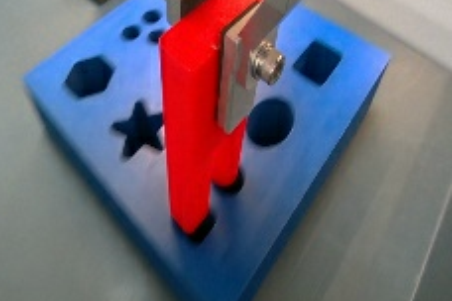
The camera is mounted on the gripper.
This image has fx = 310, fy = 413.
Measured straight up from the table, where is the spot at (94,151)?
approximately 4.9 cm
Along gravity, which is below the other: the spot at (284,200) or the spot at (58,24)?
the spot at (58,24)
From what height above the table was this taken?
approximately 22.2 cm
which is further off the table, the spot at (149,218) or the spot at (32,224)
the spot at (149,218)
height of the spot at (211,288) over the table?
approximately 4.9 cm
